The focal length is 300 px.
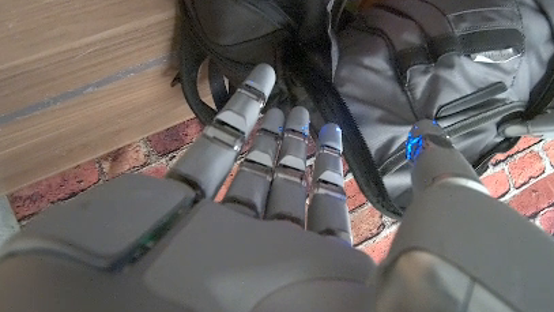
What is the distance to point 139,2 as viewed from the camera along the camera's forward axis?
32.1 centimetres

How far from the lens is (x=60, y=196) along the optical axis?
26.33 inches

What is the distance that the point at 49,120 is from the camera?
46.3 centimetres

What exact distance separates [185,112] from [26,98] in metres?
0.262

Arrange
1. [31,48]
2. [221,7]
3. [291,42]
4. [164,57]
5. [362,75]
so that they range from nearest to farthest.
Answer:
[221,7]
[362,75]
[291,42]
[31,48]
[164,57]

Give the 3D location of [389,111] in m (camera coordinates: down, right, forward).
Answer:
(-0.030, 0.082, 0.209)

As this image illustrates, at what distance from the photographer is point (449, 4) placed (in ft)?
0.780

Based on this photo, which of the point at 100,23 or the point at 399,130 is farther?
the point at 100,23

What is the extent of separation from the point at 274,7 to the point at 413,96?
0.385 ft

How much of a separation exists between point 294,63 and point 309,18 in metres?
0.034

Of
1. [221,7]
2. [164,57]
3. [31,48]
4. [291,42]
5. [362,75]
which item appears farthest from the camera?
[164,57]

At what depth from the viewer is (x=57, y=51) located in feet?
1.127

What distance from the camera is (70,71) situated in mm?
382

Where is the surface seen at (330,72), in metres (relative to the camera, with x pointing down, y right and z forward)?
(-0.057, 0.041, 0.221)

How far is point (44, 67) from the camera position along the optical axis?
0.359m

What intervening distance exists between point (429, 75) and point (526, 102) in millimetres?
122

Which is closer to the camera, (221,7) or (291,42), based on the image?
(221,7)

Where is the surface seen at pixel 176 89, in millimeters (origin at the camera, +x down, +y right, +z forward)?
(-102, -161, 523)

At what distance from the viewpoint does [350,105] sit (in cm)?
21.0

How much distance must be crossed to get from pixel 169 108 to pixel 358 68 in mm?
444

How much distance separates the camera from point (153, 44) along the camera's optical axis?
391 millimetres

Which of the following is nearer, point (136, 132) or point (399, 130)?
point (399, 130)

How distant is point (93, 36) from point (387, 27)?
29.8 centimetres
